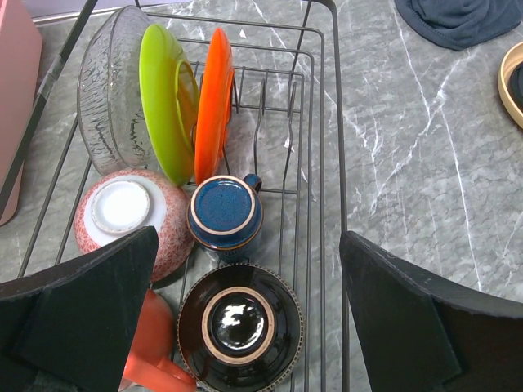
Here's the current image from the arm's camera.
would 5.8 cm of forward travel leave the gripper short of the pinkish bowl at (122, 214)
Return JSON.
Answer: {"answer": true}
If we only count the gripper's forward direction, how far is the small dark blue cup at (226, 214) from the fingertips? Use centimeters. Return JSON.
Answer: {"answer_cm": 6.5}
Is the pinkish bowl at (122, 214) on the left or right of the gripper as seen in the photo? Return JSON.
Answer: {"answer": "left"}
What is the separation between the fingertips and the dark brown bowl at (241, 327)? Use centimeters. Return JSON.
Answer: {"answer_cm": 11.2}
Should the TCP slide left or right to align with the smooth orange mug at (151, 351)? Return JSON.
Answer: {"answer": "left"}
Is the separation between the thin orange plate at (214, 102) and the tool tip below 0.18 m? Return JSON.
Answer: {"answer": true}
